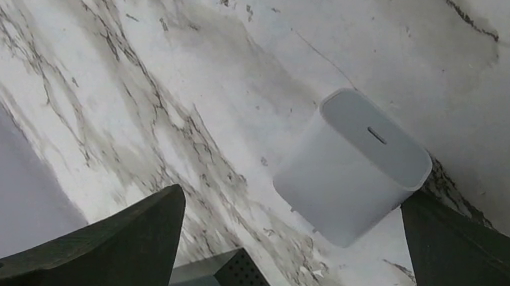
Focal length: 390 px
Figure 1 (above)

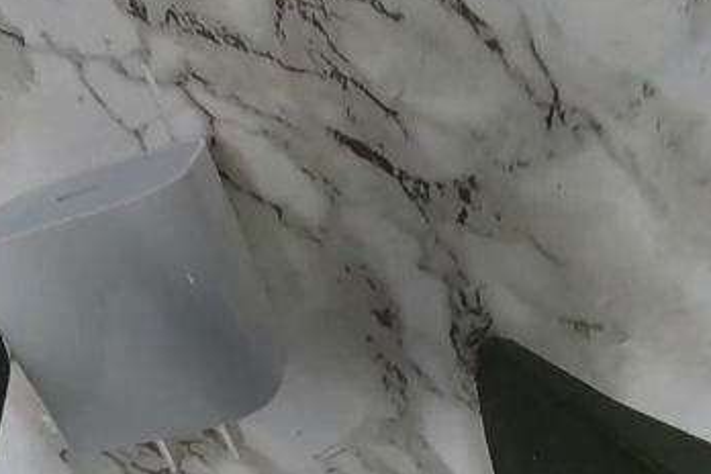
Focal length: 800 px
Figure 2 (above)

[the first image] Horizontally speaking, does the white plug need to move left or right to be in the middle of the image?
left
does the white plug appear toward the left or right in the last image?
left
